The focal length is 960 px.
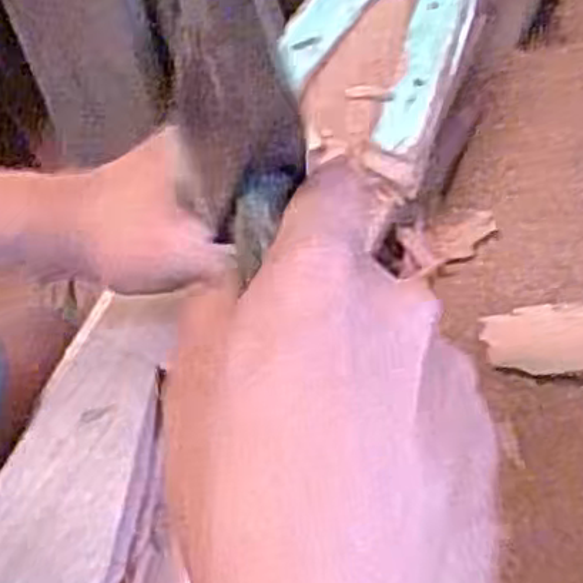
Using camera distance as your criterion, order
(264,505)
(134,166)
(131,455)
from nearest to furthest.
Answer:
1. (264,505)
2. (134,166)
3. (131,455)

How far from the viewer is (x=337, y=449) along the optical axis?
214mm

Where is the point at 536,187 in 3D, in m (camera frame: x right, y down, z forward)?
(0.178, -0.075, 0.689)

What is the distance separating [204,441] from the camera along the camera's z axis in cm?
21.9

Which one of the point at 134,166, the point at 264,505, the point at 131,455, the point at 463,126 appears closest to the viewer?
the point at 264,505

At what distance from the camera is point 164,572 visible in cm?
55.9

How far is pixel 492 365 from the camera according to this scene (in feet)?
2.006

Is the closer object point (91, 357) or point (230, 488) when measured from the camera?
point (230, 488)

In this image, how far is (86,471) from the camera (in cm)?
50.8

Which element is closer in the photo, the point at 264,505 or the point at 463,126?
the point at 264,505

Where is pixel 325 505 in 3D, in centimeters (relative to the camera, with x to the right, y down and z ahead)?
(0.7, 4.6, 21.0)

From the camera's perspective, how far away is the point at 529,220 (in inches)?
26.45

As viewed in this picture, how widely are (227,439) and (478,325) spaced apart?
17.25 inches

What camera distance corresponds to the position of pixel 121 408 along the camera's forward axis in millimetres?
517

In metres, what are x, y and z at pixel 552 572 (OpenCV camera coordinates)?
(0.146, 0.157, 0.548)

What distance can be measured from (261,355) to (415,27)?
20.40 inches

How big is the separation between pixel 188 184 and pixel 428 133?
326mm

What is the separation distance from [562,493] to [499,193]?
0.233 metres

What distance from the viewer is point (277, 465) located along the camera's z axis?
0.700ft

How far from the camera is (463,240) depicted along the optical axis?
67.6 centimetres

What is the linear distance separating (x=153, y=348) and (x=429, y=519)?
0.330 m

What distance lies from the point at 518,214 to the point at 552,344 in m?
0.115

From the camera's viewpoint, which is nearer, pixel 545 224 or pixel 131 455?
pixel 131 455
